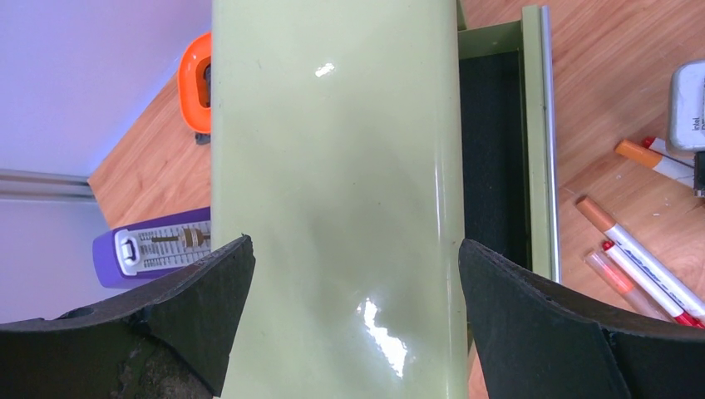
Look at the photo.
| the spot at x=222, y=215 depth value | 21.0 cm |
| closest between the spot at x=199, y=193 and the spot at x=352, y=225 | The spot at x=352, y=225 |
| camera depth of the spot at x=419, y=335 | 17.4 cm |
